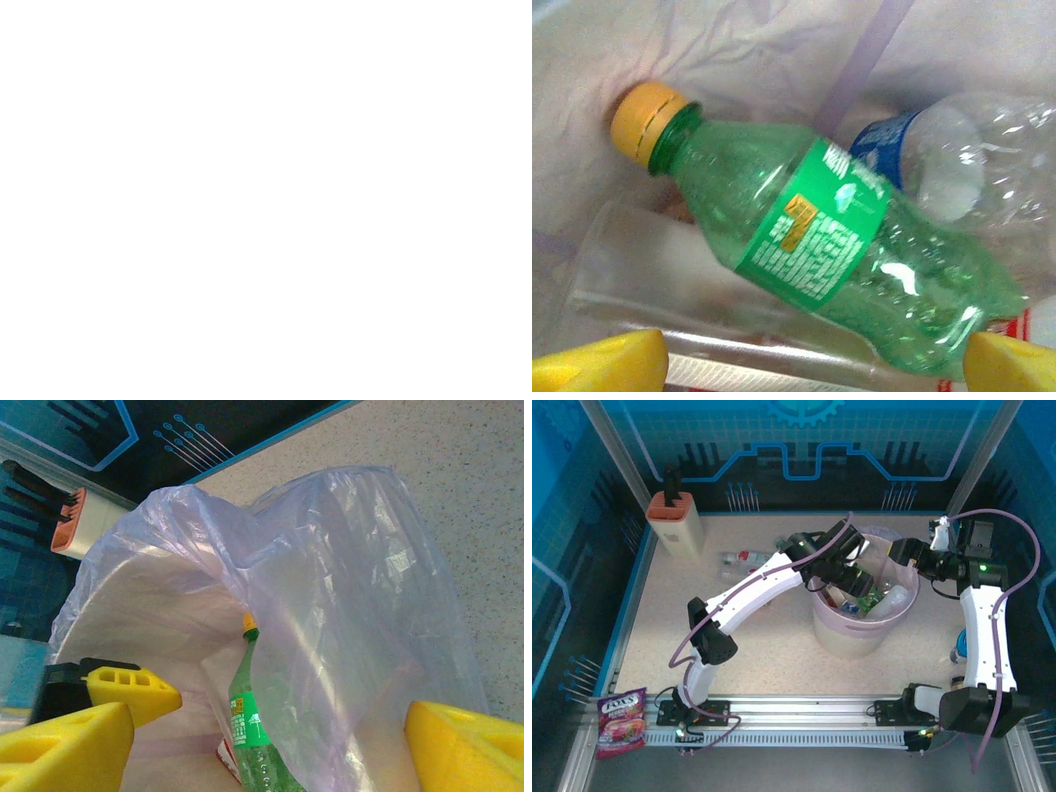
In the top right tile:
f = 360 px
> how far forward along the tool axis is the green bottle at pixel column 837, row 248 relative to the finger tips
The forward distance from the fingertips along the gripper's axis to the green bottle at pixel column 837, row 248 is 2.8 cm.
